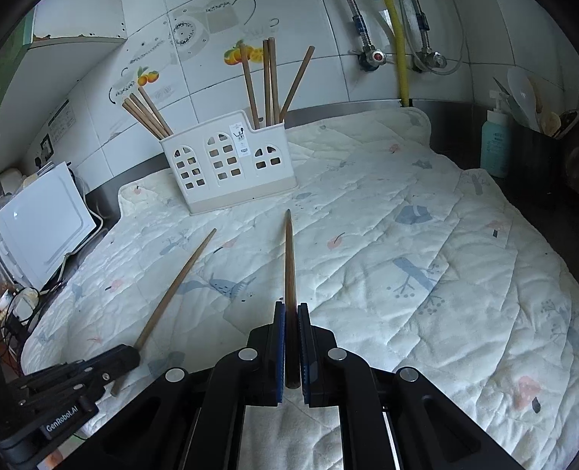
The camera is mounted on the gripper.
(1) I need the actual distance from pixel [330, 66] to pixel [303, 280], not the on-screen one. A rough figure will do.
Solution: 44 centimetres
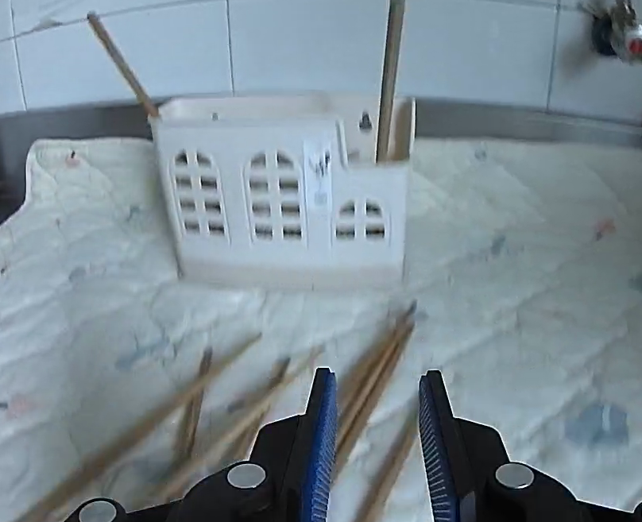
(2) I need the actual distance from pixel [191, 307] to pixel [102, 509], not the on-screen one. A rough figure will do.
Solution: 32 centimetres
